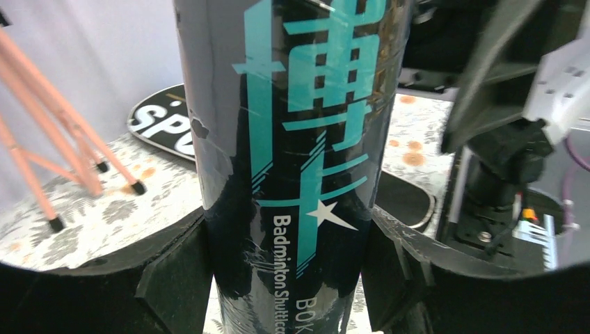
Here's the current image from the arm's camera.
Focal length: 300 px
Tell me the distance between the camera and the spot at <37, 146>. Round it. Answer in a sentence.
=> Its depth is about 58 cm.
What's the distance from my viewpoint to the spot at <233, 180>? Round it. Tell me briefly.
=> About 8 cm from the camera.
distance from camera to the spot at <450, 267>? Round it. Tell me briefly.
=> Roughly 7 cm.
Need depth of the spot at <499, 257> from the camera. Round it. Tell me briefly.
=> About 39 cm from the camera.
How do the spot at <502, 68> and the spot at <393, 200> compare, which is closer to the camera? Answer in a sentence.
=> The spot at <502, 68> is closer.
